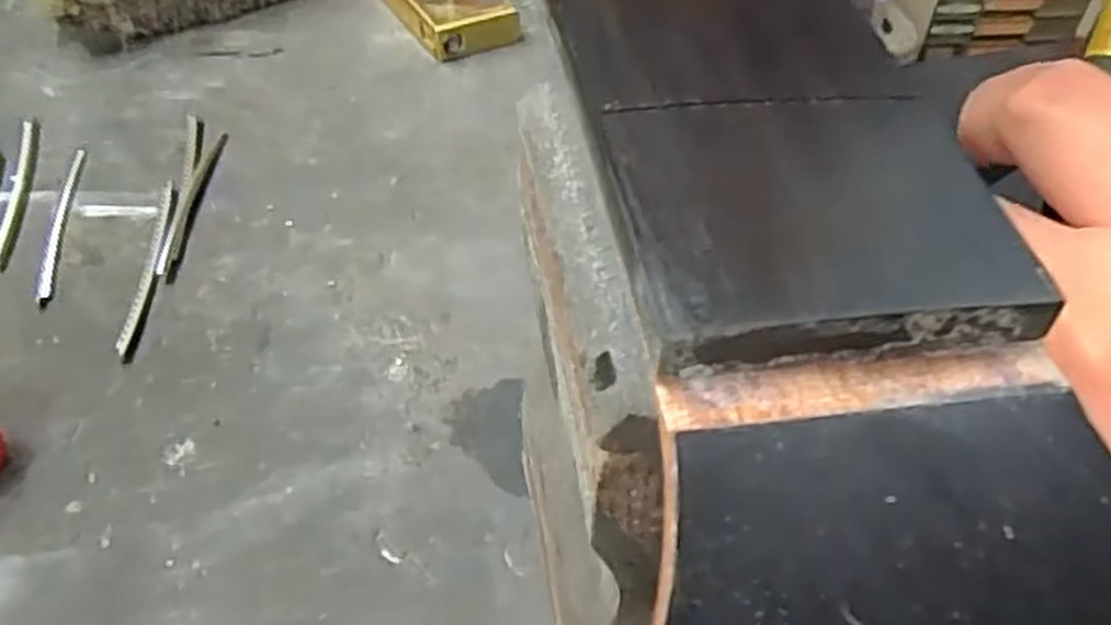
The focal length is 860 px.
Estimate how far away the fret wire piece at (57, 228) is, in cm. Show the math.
Endpoints: (79, 148), (40, 309)
Actual size ≈ 4.8 cm
Apparent size = √((79 − 40)² + (309 − 148)²) = 166 px
Distance from the camera = focal length × actual size / apparent size = 860 × 4.8 / 166 = 24.9 cm
